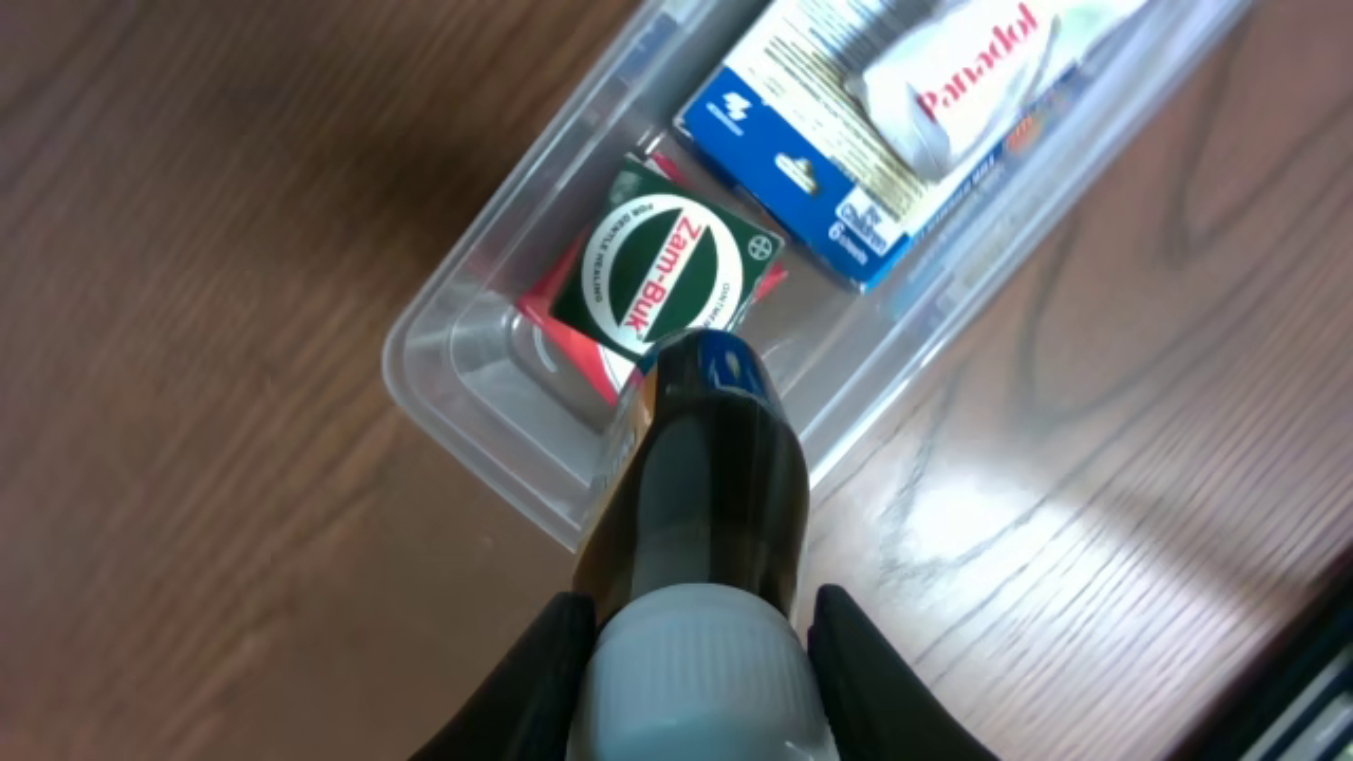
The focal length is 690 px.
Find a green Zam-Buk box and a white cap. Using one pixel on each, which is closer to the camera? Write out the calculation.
Green Zam-Buk box: at (673, 263), depth ~ 23.8 cm
White cap: at (702, 685), depth ~ 6.8 cm
Compare the depths: 6.8 < 23.8
Closer to the camera: white cap
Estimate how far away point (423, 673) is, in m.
0.330
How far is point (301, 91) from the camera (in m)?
0.295
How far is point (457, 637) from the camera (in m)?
0.327
